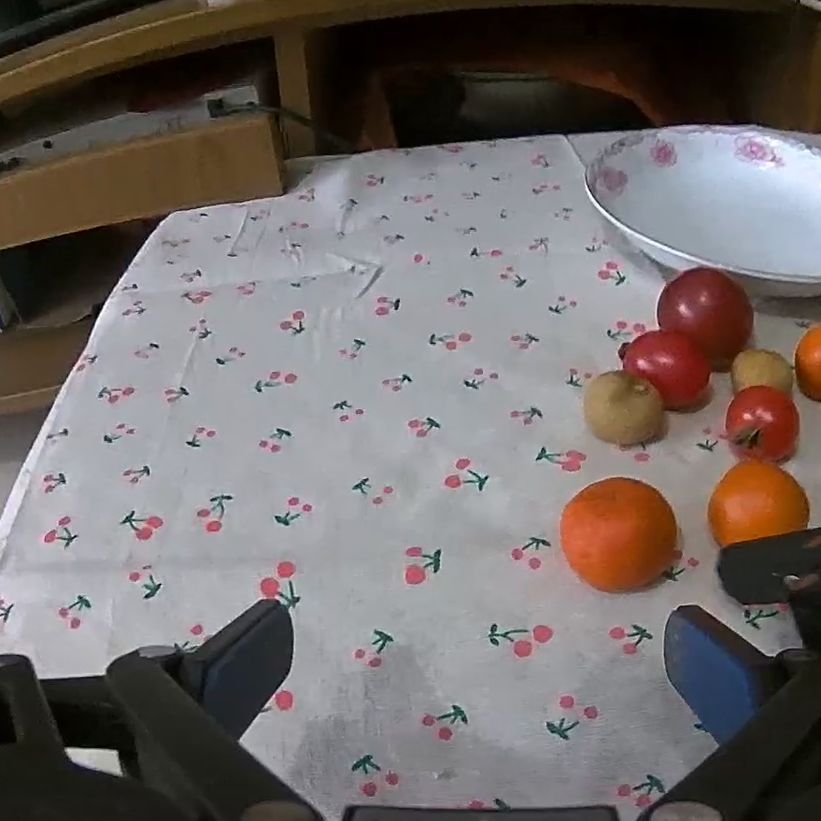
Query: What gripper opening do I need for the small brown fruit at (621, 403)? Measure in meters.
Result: 0.030 meters
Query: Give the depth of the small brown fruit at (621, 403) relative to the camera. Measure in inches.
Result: 9.8 inches
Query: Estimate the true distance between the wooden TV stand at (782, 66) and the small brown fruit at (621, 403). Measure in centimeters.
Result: 46.6 centimeters
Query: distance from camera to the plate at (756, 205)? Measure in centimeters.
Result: 37.6 centimeters
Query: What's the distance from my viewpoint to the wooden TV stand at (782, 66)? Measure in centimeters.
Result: 50.6 centimeters
